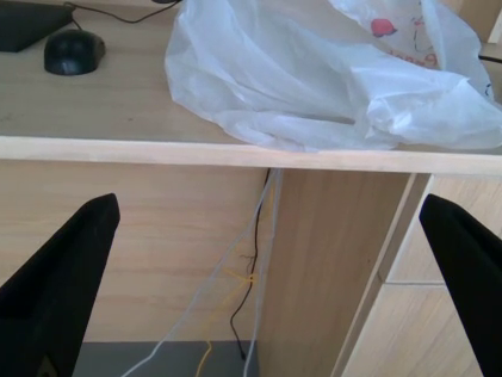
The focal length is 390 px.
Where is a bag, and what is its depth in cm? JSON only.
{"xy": [317, 75], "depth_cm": 25.8}
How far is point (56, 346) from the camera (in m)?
0.08
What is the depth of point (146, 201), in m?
0.89
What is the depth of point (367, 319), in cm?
44.9
